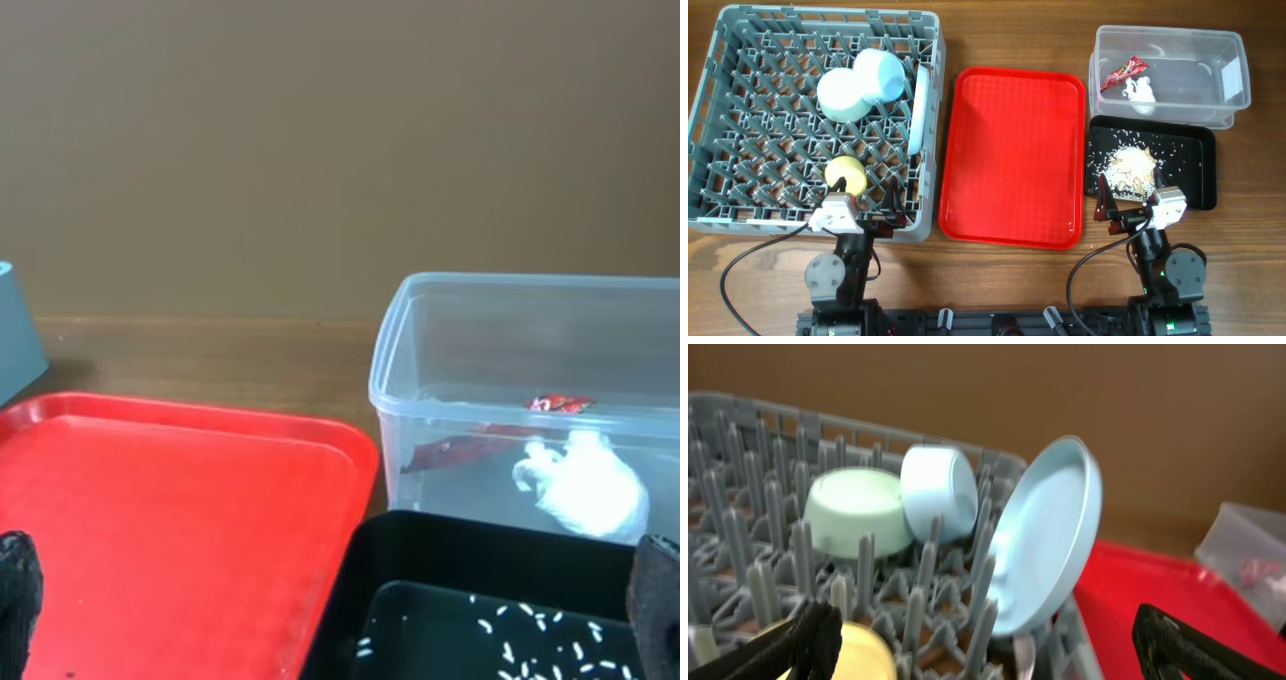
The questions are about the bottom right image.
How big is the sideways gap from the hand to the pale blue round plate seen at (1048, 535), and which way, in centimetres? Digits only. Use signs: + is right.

+5.8

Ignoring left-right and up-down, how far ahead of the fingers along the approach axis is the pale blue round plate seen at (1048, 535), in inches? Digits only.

7.1

